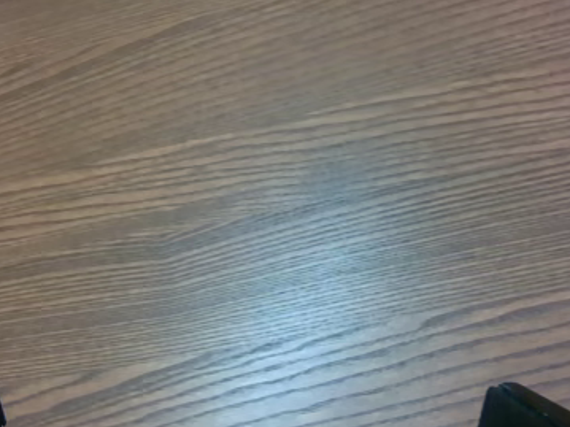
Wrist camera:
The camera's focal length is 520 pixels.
Prompt: What's the distance from my viewpoint to the surface at (x=542, y=19)?
[A] 0.099 metres [B] 0.199 metres [C] 0.809 metres [D] 0.401 metres
Response: [D]

Prompt: Along the viewing direction, how far away is the surface at (x=262, y=70)?
[A] 0.712 metres [B] 0.244 metres [C] 0.417 metres [D] 1.216 metres
Response: [C]

Prompt: Checking: how far is the surface at (x=270, y=32) from my camera right now?
[A] 0.429 metres [B] 0.825 metres
Response: [A]

Prompt: From the camera, how far is the surface at (x=319, y=278)?
[A] 0.351 metres [B] 0.044 metres [C] 0.088 metres [D] 0.176 metres
Response: [A]

